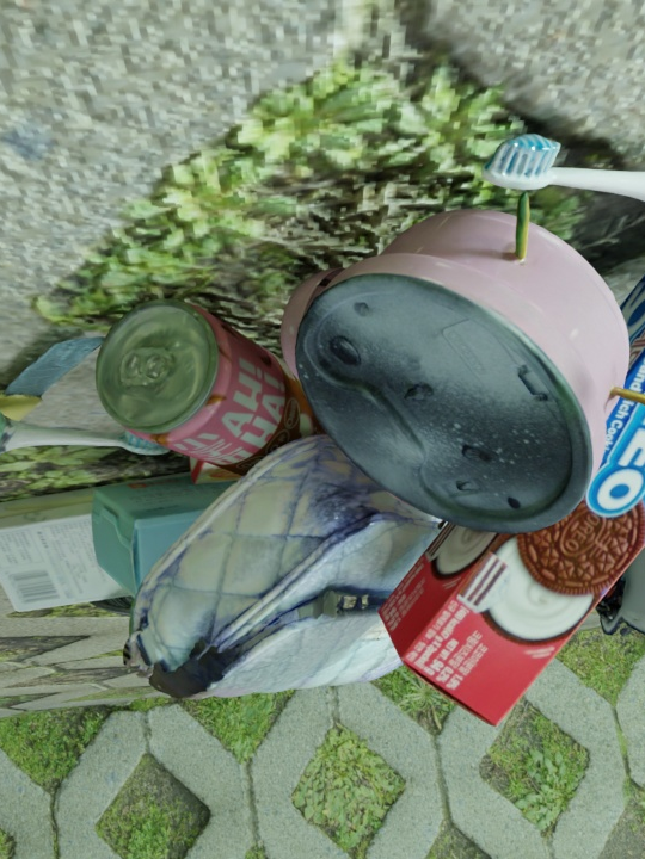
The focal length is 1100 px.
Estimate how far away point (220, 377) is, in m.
0.463
